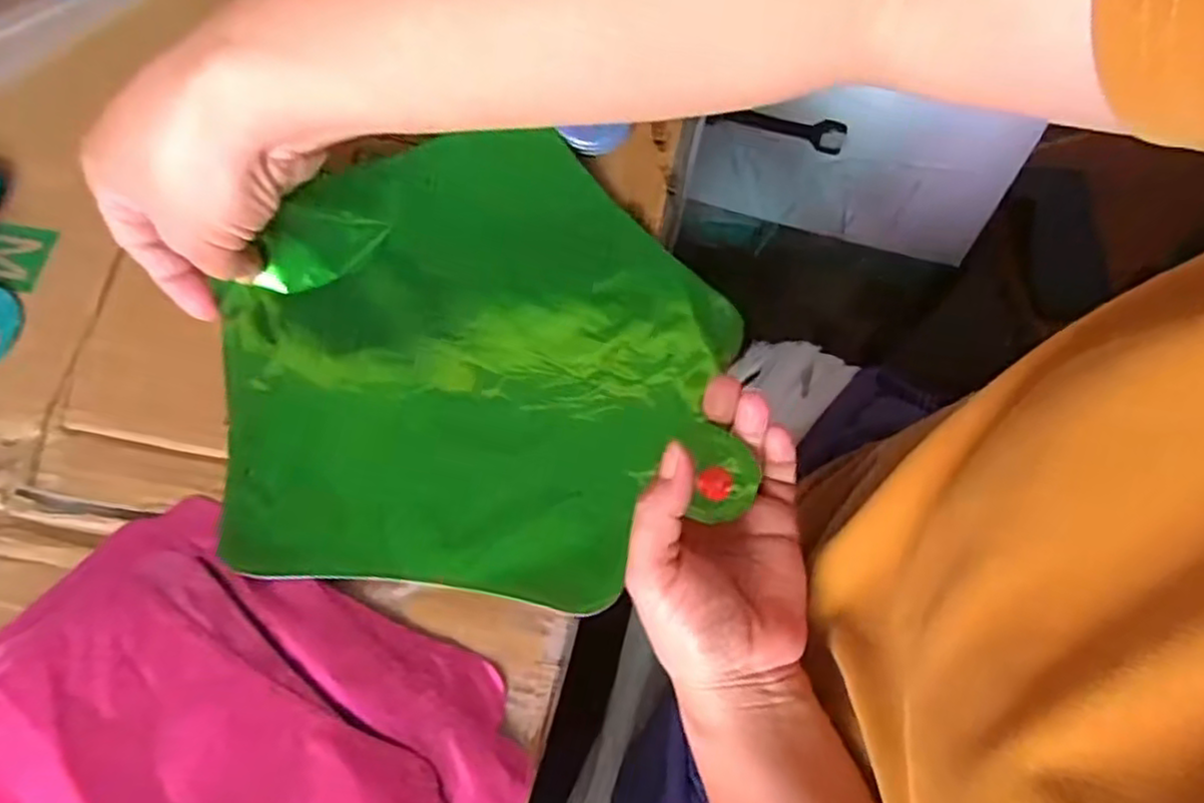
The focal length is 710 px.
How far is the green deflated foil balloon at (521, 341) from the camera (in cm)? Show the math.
Endpoints: (221, 341), (743, 341)
Actual size ≈ 23.7 cm
Size in the image = 743 - 221 = 522 px
Distance from the camera = focal length * actual size / size in the image = 710 * 23.7 / 522 = 32.2 cm
